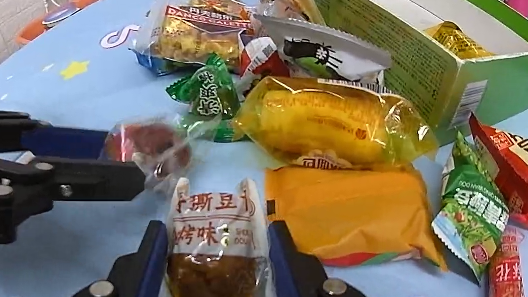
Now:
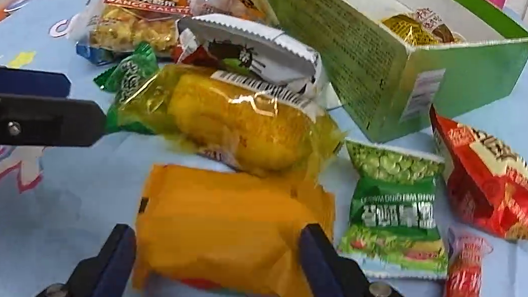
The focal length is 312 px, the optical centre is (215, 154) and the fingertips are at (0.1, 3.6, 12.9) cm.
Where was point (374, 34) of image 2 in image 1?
[427, 48]
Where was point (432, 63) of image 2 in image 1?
[477, 74]
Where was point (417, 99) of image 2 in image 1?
[464, 108]
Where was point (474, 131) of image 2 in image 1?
[511, 135]
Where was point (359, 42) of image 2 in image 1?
[412, 55]
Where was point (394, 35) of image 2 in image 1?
[445, 49]
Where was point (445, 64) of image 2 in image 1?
[487, 74]
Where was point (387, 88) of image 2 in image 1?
[439, 98]
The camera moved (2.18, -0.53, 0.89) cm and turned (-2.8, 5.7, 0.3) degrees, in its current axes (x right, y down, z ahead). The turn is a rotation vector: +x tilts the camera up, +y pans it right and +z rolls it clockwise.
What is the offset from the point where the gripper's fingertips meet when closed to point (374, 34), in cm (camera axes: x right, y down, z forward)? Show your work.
Same point in image 1: (427, 48)
Lens distortion: too large to triangulate
Estimated depth ≈ 13.2 cm
Right of the camera ≈ 7.9 cm
Down from the camera ≈ -5.9 cm
From the fingertips = (right, down, depth) - fingertips = (7.9, -5.9, 13.2) - (0.1, 3.6, 12.9) = (7.8, -9.5, 0.3) cm
Would the fingertips close on that exact spot? no
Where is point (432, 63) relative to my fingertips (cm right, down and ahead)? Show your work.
Same point in image 1: (477, 74)
Lens distortion: too large to triangulate
Estimated depth ≈ 12.2 cm
Right of the camera ≈ 10.7 cm
Down from the camera ≈ -4.5 cm
From the fingertips = (right, down, depth) - fingertips = (10.7, -4.5, 12.2) - (0.1, 3.6, 12.9) = (10.6, -8.1, -0.7) cm
Would the fingertips close on that exact spot? no
